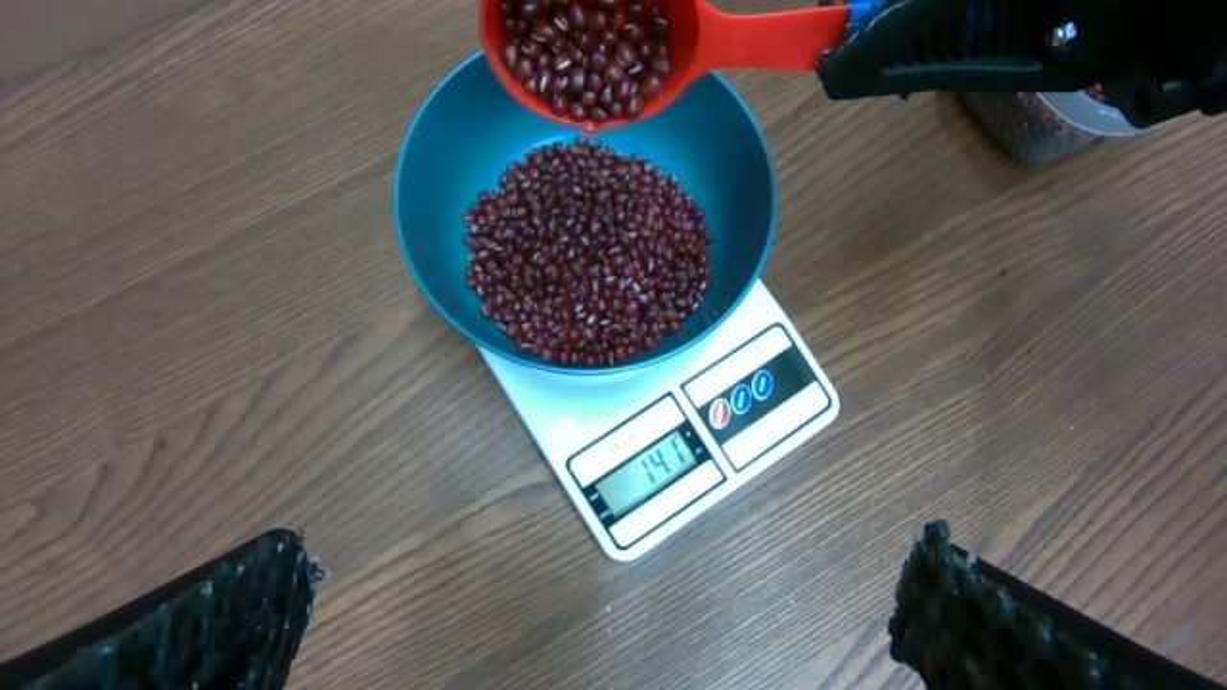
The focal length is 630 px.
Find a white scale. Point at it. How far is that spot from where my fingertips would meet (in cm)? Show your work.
Where the fingertips would meet: pixel (609, 566), depth ≈ 9.5 cm
White scale: pixel (658, 434), depth ≈ 32.9 cm
Ahead = object depth - fingertip depth = 32.9 - 9.5 = 23.4 cm
Right of the fingertips ≈ 2.4 cm
Down from the fingertips ≈ 1.3 cm
Total distance = √(ahead² + right² + down²) = √(23.4² + 2.4² + 1.3²) = 23.6 cm
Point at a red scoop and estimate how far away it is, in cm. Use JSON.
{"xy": [717, 39], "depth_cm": 17.8}
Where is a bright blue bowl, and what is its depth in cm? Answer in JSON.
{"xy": [474, 133], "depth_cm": 31.1}
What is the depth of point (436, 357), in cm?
35.4
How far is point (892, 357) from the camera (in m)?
0.367
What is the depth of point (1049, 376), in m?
0.369
